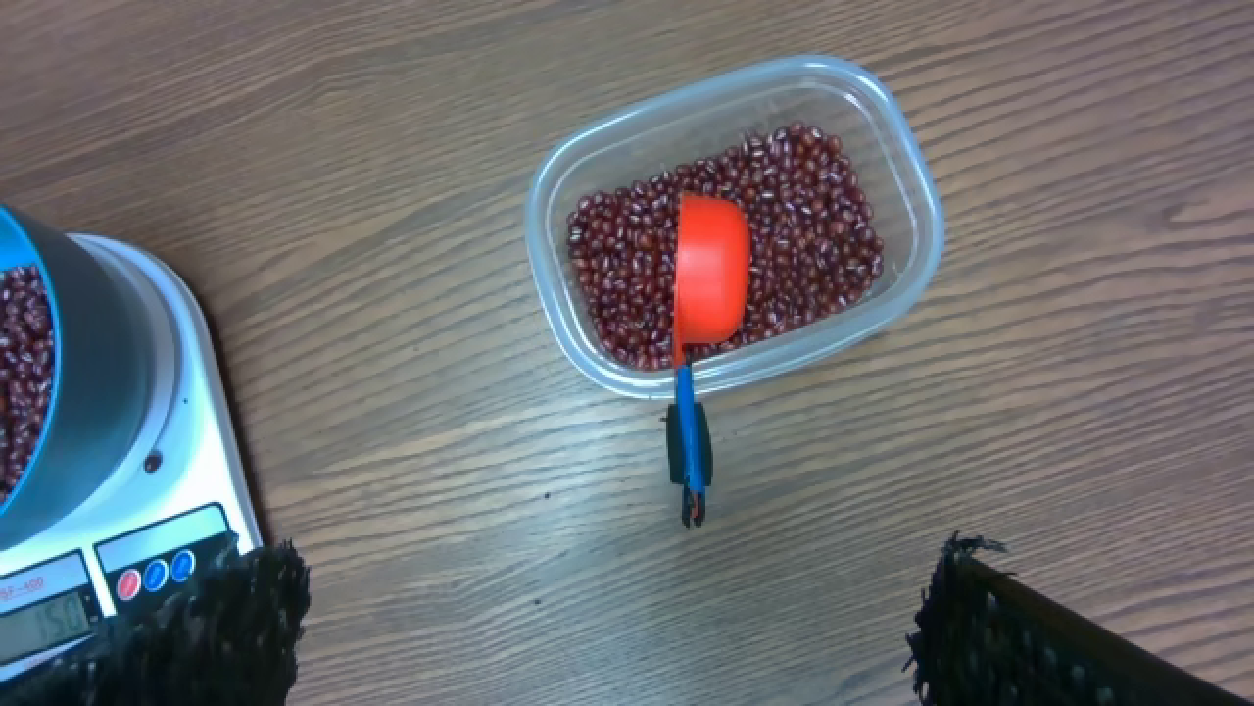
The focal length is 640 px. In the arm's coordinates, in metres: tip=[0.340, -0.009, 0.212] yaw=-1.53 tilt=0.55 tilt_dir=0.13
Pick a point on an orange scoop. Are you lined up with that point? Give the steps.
Orange scoop: at (712, 252)
Going straight down, the gripper lands at: (647, 473)
Offset right in the image ~ 0.027 m
Offset up in the image ~ 0.091 m
Image right, in the arm's axes = (cos(yaw), sin(yaw)) = (cos(-1.53), sin(-1.53)) = (0.041, -0.999)
Image up, in the arm's axes = (-sin(yaw), cos(yaw)) = (0.999, 0.041)
Move = offset right * image right + offset up * image up = 0.027 * (0.041, -0.999) + 0.091 * (0.999, 0.041) = (0.092, -0.023) m
Goal = tip + move = (0.340, -0.009) + (0.092, -0.023) = (0.432, -0.032) m
Length of the move = sqrt(0.092**2 + (-0.023)**2) = 0.095 m
Lined up (within 0.02 m)? 0.095 >= 0.02, so no
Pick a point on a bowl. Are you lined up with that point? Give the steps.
Bowl: at (819, 91)
Going straight down, the gripper lands at: (647, 473)
Offset right in the image ~ 0.074 m
Offset up in the image ~ 0.162 m
Image right, in the arm's axes = (cos(yaw), sin(yaw)) = (cos(-1.53), sin(-1.53)) = (0.041, -0.999)
Image up, in the arm's axes = (-sin(yaw), cos(yaw)) = (0.999, 0.041)
Move = offset right * image right + offset up * image up = 0.074 * (0.041, -0.999) + 0.162 * (0.999, 0.041) = (0.165, -0.067) m
Goal = tip + move = (0.340, -0.009) + (0.165, -0.067) = (0.505, -0.076) m
Length of the move = sqrt(0.165**2 + (-0.067)**2) = 0.178 m
Lined up (within 0.02 m)? 0.178 >= 0.02, so no
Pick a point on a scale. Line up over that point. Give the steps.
Scale: at (98, 569)
Going straight down, the gripper lands at: (647, 473)
Offset right in the image ~ -0.265 m
Offset up in the image ~ -0.048 m
Image right, in the arm's axes = (cos(yaw), sin(yaw)) = (cos(-1.53), sin(-1.53)) = (0.041, -0.999)
Image up, in the arm's axes = (-sin(yaw), cos(yaw)) = (0.999, 0.041)
Move = offset right * image right + offset up * image up = -0.265 * (0.041, -0.999) + (-0.048) * (0.999, 0.041) = (-0.059, 0.263) m
Goal = tip + move = (0.340, -0.009) + (-0.059, 0.263) = (0.281, 0.254) m
Length of the move = sqrt((-0.059)**2 + 0.263**2) = 0.270 m
Already lined up (within 0.02 m)? 0.270 >= 0.02, so no
